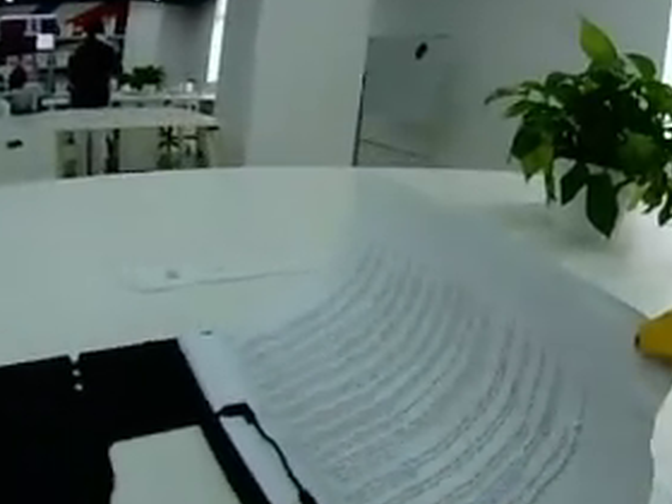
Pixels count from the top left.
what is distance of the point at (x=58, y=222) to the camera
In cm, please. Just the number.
63.8
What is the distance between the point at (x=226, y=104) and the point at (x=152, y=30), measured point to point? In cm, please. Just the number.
433.9
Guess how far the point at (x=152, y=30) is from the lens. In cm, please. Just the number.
617.4
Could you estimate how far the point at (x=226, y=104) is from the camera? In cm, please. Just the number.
293.4
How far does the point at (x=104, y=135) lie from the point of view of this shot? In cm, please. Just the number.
419.5
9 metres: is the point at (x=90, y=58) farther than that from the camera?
no
